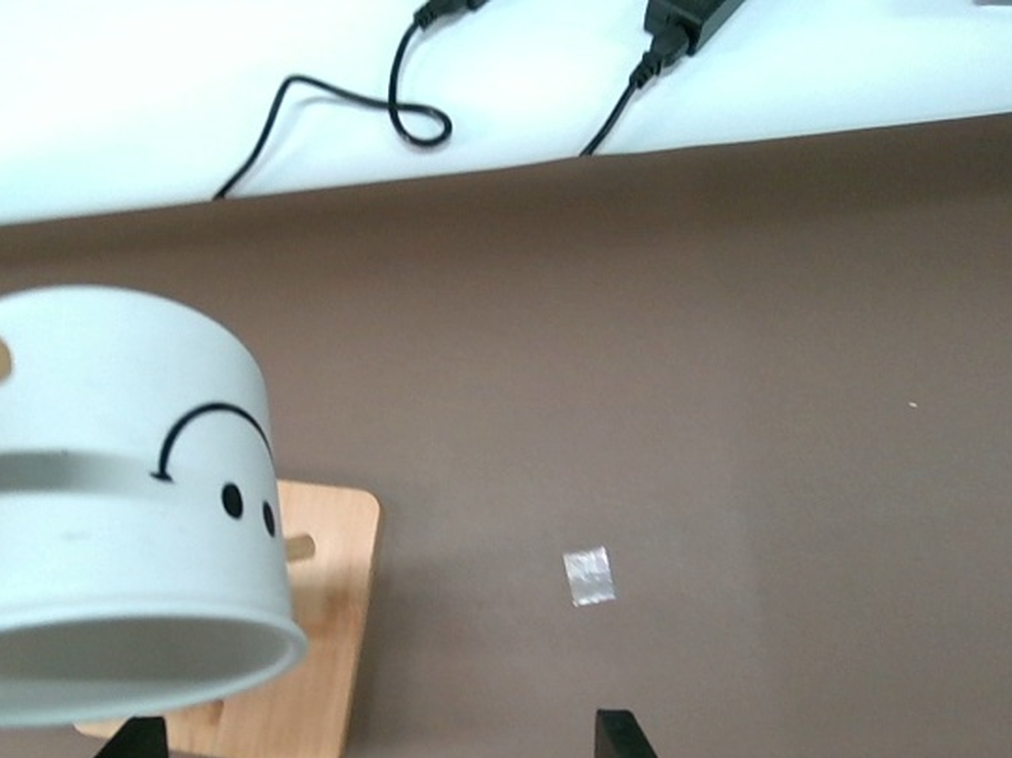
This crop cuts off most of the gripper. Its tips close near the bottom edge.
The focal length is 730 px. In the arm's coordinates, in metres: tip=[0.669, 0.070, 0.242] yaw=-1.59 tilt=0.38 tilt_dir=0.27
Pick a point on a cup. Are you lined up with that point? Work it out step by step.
Cup: at (81, 559)
Where the gripper would land: (467, 688)
Offset right in the picture ≈ -0.046 m
Offset up in the picture ≈ 0.033 m
Picture right, in the arm's axes = (cos(yaw), sin(yaw)) = (cos(-1.59), sin(-1.59)) = (-0.019, -1.000)
Picture up, in the arm's axes = (-sin(yaw), cos(yaw)) = (1.000, -0.019)
Move = offset right × picture right + offset up × picture up = -0.046 × (-0.019, -1.000) + 0.033 × (1.000, -0.019) = (0.034, 0.045) m
Target = tip + move = (0.669, 0.070) + (0.034, 0.045) = (0.703, 0.115) m
Distance to move = √(0.034² + 0.045²) = 0.056 m
Lined up (within 0.02 m)? 0.056 ≥ 0.02, so no
